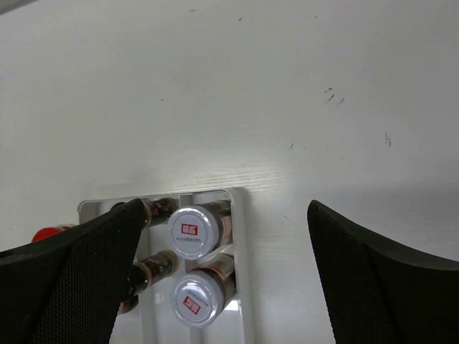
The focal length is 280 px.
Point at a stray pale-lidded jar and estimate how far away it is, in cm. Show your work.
Position in the image: (201, 227)
Edge pixels: (168, 236), (232, 226)
Apparent span = sqrt((232 - 168)**2 + (236 - 226)**2) = 65 px
Actual span ~ 7.9 cm
Distance = focal length * actual span / apparent span = 280 * 7.9 / 65 = 34.0 cm
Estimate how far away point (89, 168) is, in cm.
49.6
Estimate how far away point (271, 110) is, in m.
0.395
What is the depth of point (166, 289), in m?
0.434
